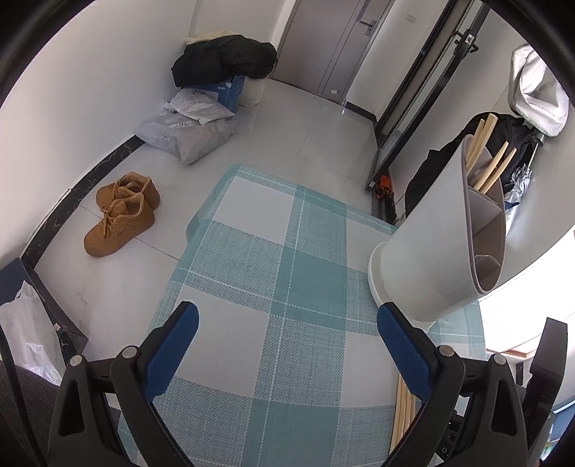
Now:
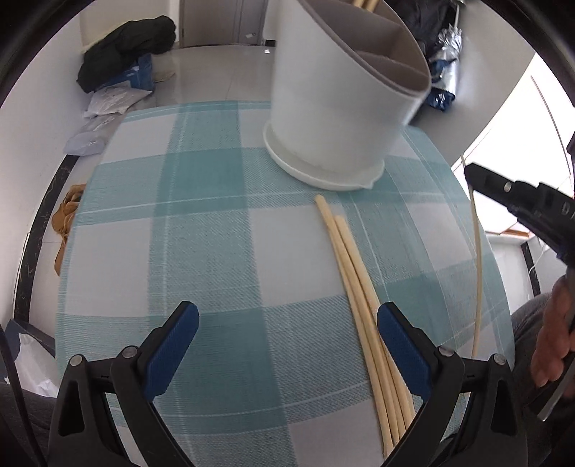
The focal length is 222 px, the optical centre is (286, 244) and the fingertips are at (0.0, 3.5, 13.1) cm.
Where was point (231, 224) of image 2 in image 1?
[332, 341]
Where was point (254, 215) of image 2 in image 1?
[348, 337]
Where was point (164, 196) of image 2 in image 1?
[281, 295]
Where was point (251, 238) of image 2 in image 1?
[343, 356]
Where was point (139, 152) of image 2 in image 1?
[256, 229]
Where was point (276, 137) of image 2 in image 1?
[380, 274]
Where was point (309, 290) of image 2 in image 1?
[371, 399]
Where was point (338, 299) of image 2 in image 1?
[387, 408]
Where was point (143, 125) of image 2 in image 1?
[259, 192]
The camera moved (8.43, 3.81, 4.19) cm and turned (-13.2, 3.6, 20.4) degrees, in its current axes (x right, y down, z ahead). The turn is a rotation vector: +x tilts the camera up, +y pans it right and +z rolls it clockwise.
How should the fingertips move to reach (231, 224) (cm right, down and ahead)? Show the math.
Match in image 1: (332, 341)
Lens distortion: too large to triangulate
Depth by eye ≈ 14.7 cm
Right of the camera = (x - centre x) · depth / focal length = (231 - 286) · 14.7 / 222 = -3.6 cm
Down from the camera = (y - centre y) · depth / focal length = (224 - 244) · 14.7 / 222 = -1.3 cm
Offset = (right, down, depth) - fingertips = (-3.6, -1.3, 14.7) - (0.0, 3.5, 13.1) = (-3.6, -4.8, 1.6) cm
Between the fingers? no
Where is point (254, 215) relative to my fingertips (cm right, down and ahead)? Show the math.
Match in image 1: (348, 337)
Lens distortion: too large to triangulate
Depth by eye ≈ 15.4 cm
Right of the camera = (x - centre x) · depth / focal length = (254 - 286) · 15.4 / 222 = -2.2 cm
Down from the camera = (y - centre y) · depth / focal length = (215 - 244) · 15.4 / 222 = -2.0 cm
Offset = (right, down, depth) - fingertips = (-2.2, -2.0, 15.4) - (0.0, 3.5, 13.1) = (-2.2, -5.5, 2.3) cm
Between the fingers? no
